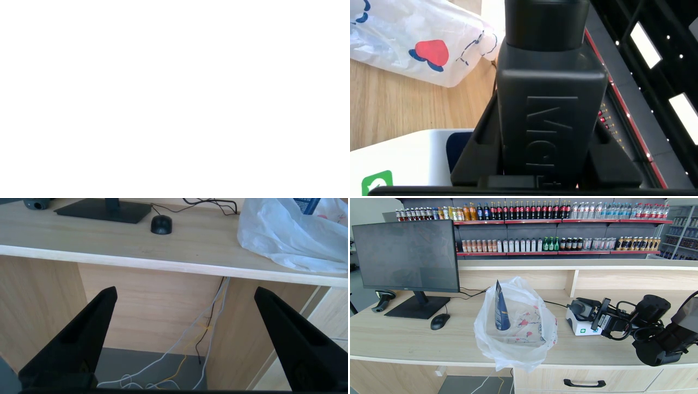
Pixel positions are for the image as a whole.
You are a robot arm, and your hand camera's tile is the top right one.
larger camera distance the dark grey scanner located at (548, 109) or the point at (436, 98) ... point at (436, 98)
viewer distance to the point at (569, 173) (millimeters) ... 75
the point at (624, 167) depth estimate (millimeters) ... 68
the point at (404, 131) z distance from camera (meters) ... 0.15
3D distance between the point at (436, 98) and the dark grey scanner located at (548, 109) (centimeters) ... 18
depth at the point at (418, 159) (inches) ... 4
